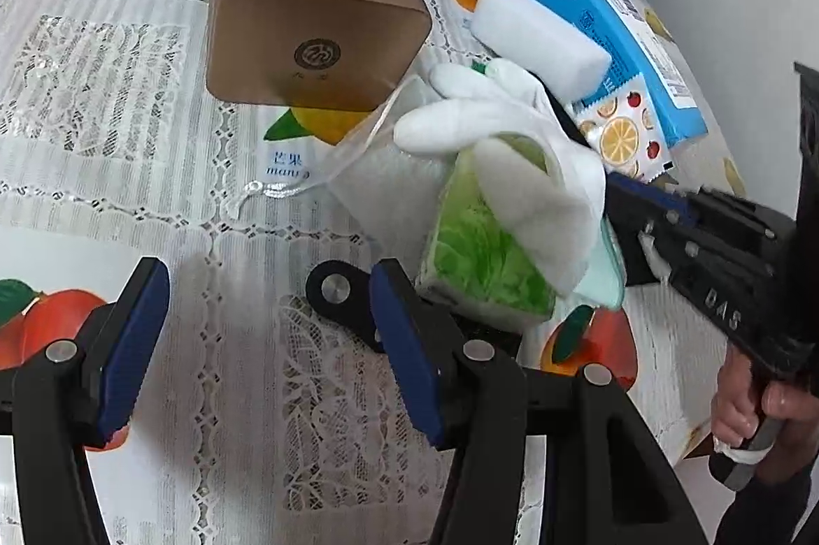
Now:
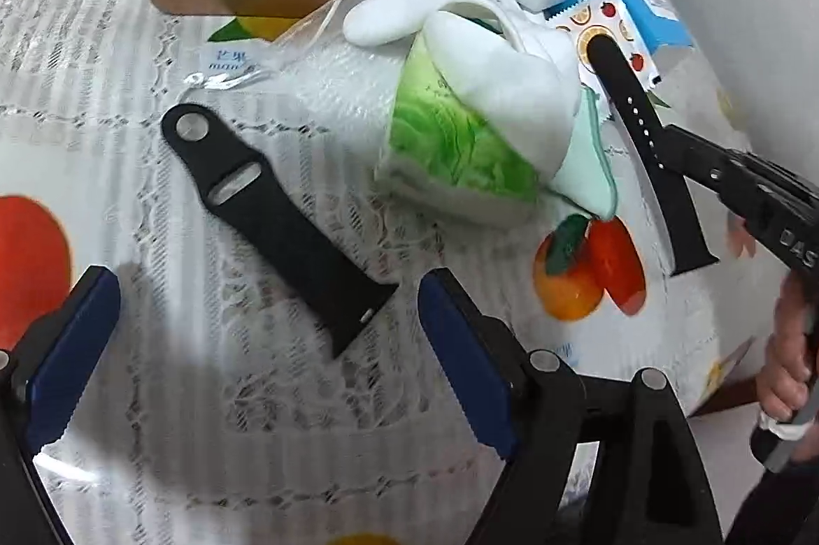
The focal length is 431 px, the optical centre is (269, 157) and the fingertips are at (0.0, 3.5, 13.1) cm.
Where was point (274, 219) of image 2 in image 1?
[328, 323]
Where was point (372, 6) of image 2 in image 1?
[424, 119]
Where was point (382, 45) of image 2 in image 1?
[429, 155]
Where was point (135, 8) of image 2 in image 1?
[189, 91]
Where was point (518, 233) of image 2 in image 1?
[533, 332]
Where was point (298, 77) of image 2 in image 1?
[350, 187]
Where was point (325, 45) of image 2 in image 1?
[376, 150]
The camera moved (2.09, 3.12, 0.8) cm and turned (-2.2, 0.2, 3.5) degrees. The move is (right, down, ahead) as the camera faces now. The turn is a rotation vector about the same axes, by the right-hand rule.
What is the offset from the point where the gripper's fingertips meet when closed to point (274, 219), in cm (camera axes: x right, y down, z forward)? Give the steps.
Same point in image 1: (328, 323)
Lens distortion: too large to triangulate
Estimated depth ≈ 13.2 cm
Right of the camera = (x - centre x) · depth / focal length = (274 - 269) · 13.2 / 431 = 0.2 cm
Down from the camera = (y - centre y) · depth / focal length = (219 - 157) · 13.2 / 431 = 1.9 cm
From the fingertips = (right, down, depth) - fingertips = (0.2, 1.9, 13.2) - (0.0, 3.5, 13.1) = (0.2, -1.6, 0.1) cm
Between the fingers? maybe
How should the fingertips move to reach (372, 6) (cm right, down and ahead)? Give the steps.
Same point in image 1: (424, 119)
Lens distortion: small
Without the rotation = (424, 119) rotated by (2.2, -0.2, -3.5) degrees = (420, 93)
Shift in y = 93 - 6 = 87 px
Pixels from centre = 93 - 157 = -64 px
Depth = (focal length · move down - pixels from centre · move ahead) / shift = (431 · 3.12 - (-64) · 0.8) / 87 = (1344.72 - (-51.2)) / 87 = 1395.92 / 87 = 16.0 cm
Right of the camera ≈ 4.1 cm
Down from the camera ≈ -6.0 cm
From the fingertips = (right, down, depth) - fingertips = (4.1, -6.0, 16.0) - (0.0, 3.5, 13.1) = (4.1, -9.5, 2.9) cm
Between the fingers? no
